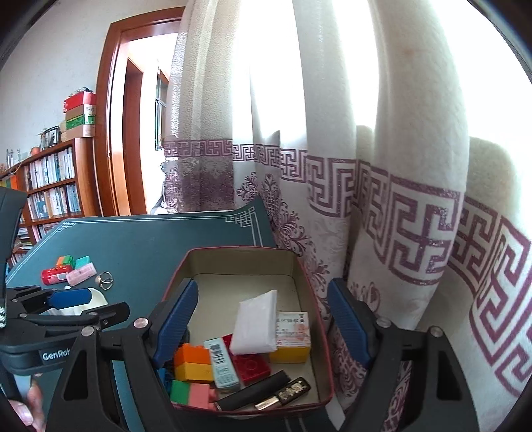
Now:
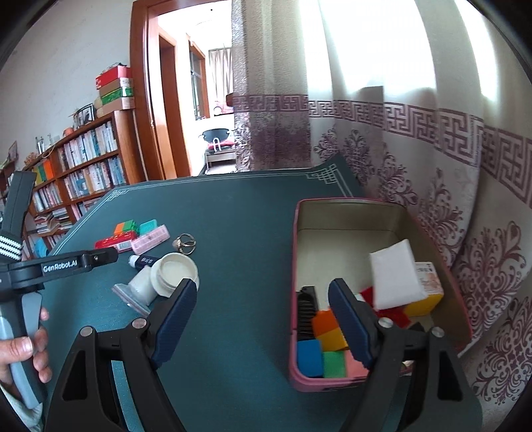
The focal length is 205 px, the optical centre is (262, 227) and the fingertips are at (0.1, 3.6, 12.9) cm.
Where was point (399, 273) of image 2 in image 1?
[255, 323]
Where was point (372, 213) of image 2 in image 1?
[262, 259]
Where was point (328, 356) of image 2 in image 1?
[176, 385]
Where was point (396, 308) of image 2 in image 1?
[254, 355]
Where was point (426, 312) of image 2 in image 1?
[303, 360]
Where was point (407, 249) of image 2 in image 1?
[270, 300]
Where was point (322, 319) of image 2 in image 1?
[177, 356]
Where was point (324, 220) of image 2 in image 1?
[215, 266]
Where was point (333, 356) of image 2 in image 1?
[181, 387]
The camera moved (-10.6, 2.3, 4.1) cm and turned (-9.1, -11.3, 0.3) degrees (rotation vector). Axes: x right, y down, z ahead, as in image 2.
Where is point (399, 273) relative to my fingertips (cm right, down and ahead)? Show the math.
Same point in image 1: (255, 323)
Lens distortion: too large to triangulate
Estimated depth ~ 17.2 cm
Right of the camera ~ 14.1 cm
Down from the camera ~ 4.7 cm
Offset = (right, down, depth) - fingertips = (14.1, 4.7, 17.2) - (0.1, 3.6, 12.9) = (14.0, 1.1, 4.3) cm
Would closing now pinch that exact spot? no
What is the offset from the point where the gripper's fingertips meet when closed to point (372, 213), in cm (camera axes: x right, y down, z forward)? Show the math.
Same point in image 1: (262, 259)
Lens distortion: too large to triangulate
Estimated depth ~ 29.6 cm
Right of the camera ~ 17.7 cm
Down from the camera ~ -2.3 cm
Offset = (right, down, depth) - fingertips = (17.7, -2.3, 29.6) - (0.1, 3.6, 12.9) = (17.6, -5.9, 16.7) cm
Would closing now pinch that exact spot? no
